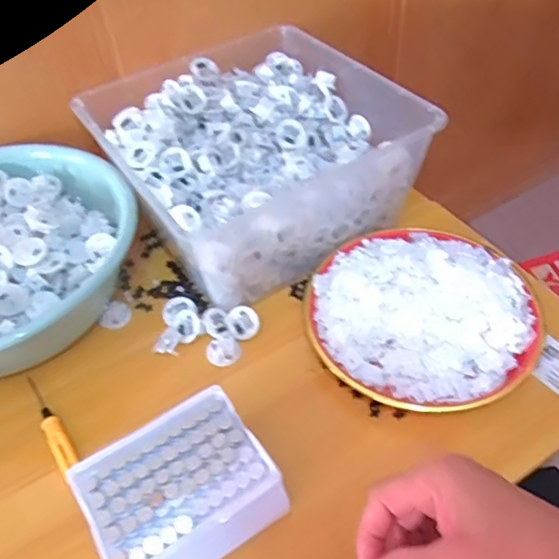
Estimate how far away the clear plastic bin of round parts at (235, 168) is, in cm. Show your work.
Opposite edges: (182, 265), (441, 108)
True span ≈ 33.8 cm
Span in the image = √((441 − 182)² + (265 − 108)²) = 303 px
Focal length ≈ 560 px
Depth = focal length × true span / span in the image = 560 × 33.8 / 303 = 62.5 cm
